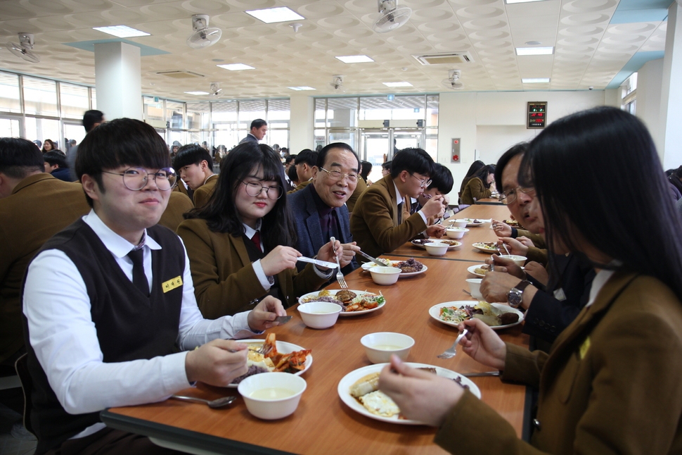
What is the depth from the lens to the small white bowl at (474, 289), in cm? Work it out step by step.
Edge pixels: (478, 278), (478, 300)
True span parallel to the image plane ≈ 9.0 cm
Span in pixels = 300 − 278 = 22 px
Focal length ≈ 460 px
Distance = focal length × true span / span in pixels = 460 × 9.0 / 22 = 188.2 cm
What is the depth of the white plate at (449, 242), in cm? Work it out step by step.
Edge pixels: (411, 242), (460, 245)
True span parallel to the image plane ≈ 36.1 cm
Span in pixels = √((460 − 411)² + (245 − 242)²) = 49 px
Distance = focal length × true span / span in pixels = 460 × 36.1 / 49 = 338.9 cm
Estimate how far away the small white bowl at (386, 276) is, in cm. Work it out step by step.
Edge pixels: (368, 270), (401, 272)
True span parallel to the image plane ≈ 15.2 cm
Span in pixels = √((401 − 368)² + (272 − 270)²) = 33 px
Distance = focal length × true span / span in pixels = 460 × 15.2 / 33 = 211.9 cm
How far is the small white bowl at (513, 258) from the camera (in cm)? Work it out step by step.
Edge pixels: (498, 256), (523, 266)
True span parallel to the image plane ≈ 15.6 cm
Span in pixels = √((523 − 498)² + (266 − 256)²) = 27 px
Distance = focal length × true span / span in pixels = 460 × 15.6 / 27 = 265.8 cm
